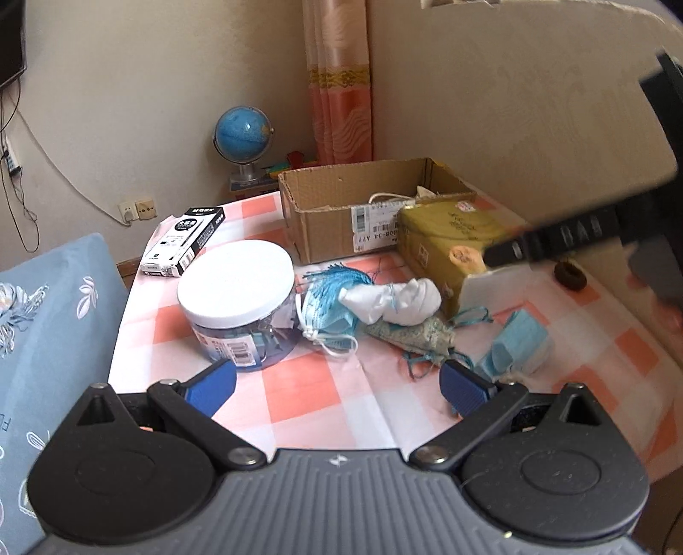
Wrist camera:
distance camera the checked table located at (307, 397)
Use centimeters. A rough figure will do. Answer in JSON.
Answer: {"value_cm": 23}
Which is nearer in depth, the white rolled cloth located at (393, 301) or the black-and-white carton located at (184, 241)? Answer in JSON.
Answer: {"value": "white rolled cloth"}
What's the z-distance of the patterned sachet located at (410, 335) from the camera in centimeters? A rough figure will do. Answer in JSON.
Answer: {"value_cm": 25}
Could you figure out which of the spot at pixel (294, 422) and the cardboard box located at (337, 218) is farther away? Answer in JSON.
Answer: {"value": "cardboard box located at (337, 218)"}
